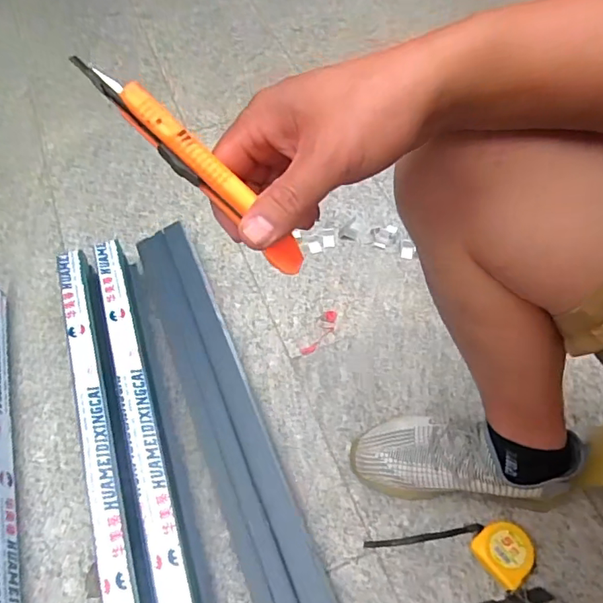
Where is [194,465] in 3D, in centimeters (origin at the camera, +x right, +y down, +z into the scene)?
(-15.3, 23.4, 74.4)

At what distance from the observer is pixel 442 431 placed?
0.679m

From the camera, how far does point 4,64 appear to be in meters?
1.362

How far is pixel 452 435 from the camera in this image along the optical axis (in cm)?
65.7

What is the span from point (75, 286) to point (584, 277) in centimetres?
71.1

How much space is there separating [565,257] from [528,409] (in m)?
0.234

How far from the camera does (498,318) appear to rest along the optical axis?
44.0 cm

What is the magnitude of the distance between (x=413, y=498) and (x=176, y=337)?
0.433 meters

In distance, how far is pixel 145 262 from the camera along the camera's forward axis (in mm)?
906

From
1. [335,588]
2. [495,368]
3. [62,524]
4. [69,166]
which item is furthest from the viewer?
[69,166]

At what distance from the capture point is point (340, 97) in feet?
0.932

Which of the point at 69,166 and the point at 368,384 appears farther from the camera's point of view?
the point at 69,166

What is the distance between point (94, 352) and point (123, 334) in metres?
0.047

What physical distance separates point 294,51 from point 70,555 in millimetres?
1166

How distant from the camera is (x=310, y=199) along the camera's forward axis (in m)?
0.286

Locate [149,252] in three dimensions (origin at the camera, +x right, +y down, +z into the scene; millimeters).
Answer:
(-261, -84, 908)

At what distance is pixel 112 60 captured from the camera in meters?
1.335

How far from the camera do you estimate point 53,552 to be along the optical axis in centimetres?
69.2

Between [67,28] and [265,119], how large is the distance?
141.7 centimetres

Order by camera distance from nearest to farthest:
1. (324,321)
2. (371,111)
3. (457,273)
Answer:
(371,111) < (457,273) < (324,321)

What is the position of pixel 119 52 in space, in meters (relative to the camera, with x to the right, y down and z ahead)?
(-0.460, -0.632, 1.352)

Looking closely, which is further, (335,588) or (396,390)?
(396,390)

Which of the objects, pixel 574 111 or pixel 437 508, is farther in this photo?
pixel 437 508
